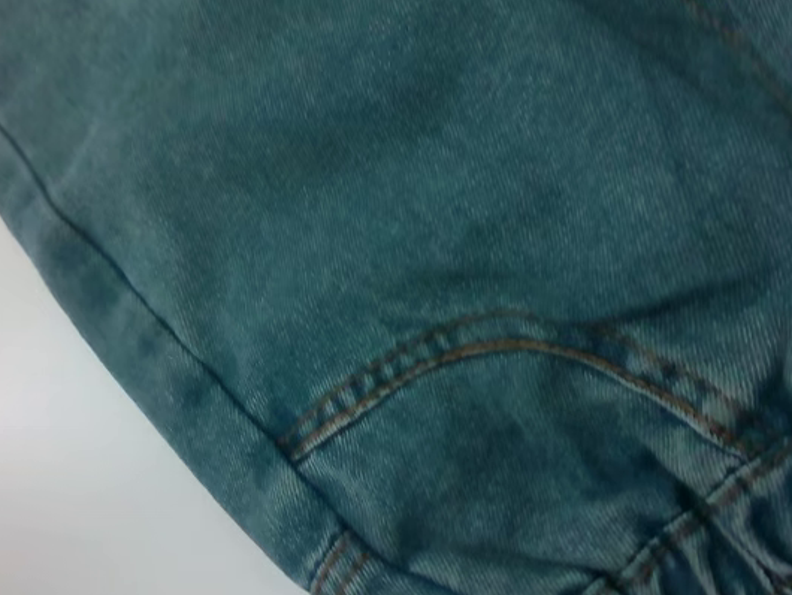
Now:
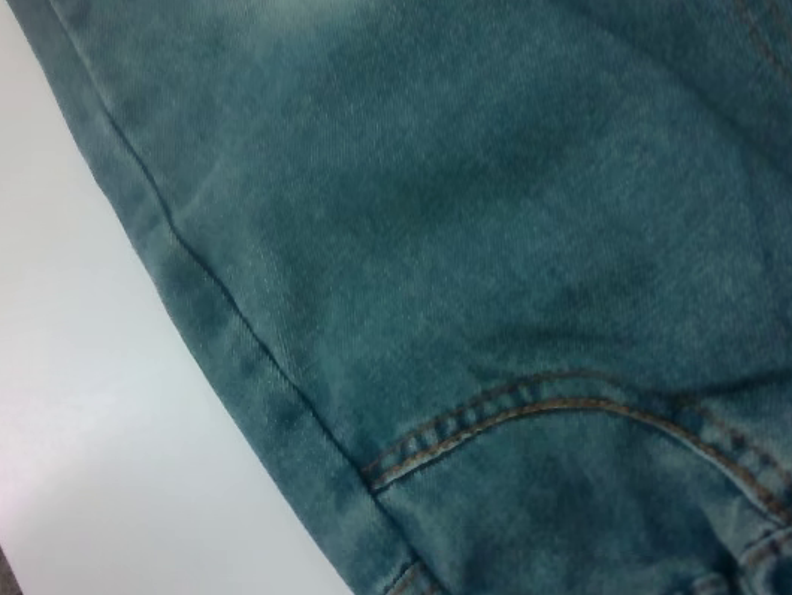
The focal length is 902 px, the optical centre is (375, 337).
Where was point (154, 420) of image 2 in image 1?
[49, 409]
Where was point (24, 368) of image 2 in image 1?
out of view
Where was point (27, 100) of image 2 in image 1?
out of view
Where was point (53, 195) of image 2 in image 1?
out of view
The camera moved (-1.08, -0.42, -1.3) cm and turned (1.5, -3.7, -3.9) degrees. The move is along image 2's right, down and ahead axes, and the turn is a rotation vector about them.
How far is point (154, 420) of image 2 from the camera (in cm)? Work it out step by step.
In image 1: (49, 409)
Lens distortion: small
Corrected for the turn = (49, 409) rotated by (-1.5, 3.7, 3.9) degrees = (108, 411)
Shift in x = 108 - 154 = -46 px
Pixels from centre = 108 - 375 = -267 px
Depth = (focal length · move right - pixels from centre · move ahead) / shift = (902 · (-1.08) - (-267) · (-1.3)) / (-46) = (-974.16 - 347.1) / (-46) = -1321.26 / (-46) = 28.7 cm
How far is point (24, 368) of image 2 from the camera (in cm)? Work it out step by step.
In image 1: out of view, so can't triangulate
Estimated depth ≈ 31.7 cm
